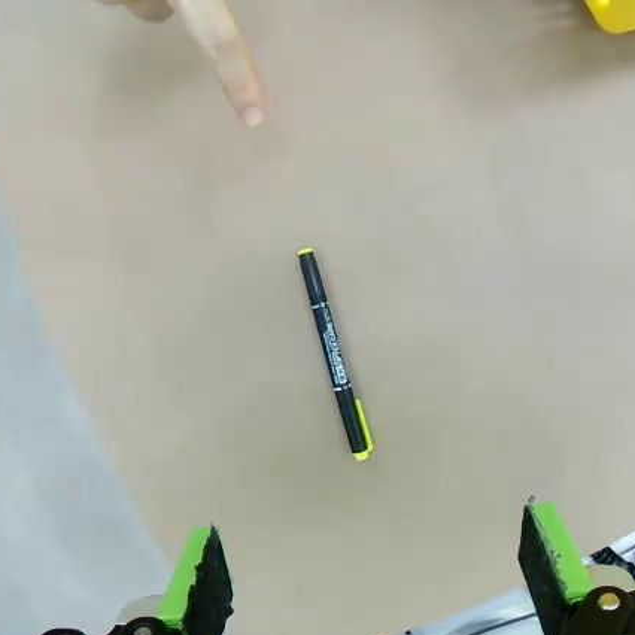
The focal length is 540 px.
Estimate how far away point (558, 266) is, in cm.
31.3
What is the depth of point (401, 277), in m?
0.321
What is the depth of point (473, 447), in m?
0.336
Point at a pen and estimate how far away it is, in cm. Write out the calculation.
Position in the image: (336, 354)
Endpoints: (305, 249), (365, 458)
Size in the image = √((365 - 305)² + (458 - 249)²) = 217 px
Physical size ≈ 13.3 cm
Distance = focal length × physical size / size in the image = 540 × 13.3 / 217 = 33.1 cm
